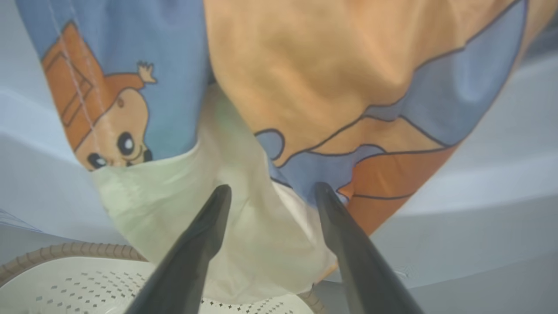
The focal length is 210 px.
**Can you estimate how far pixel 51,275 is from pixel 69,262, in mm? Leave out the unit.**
19

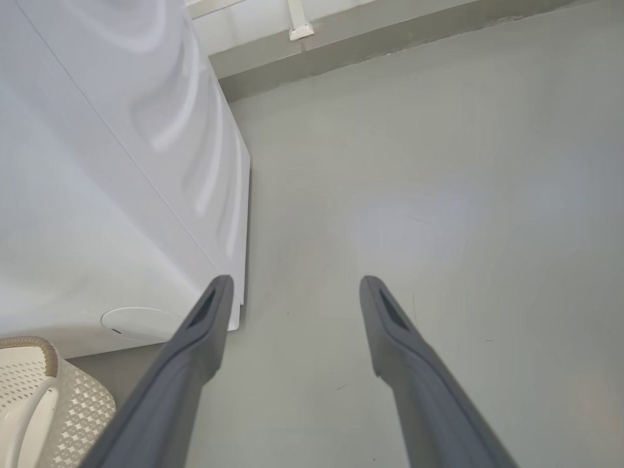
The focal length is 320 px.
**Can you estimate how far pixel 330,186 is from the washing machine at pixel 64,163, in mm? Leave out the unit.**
419

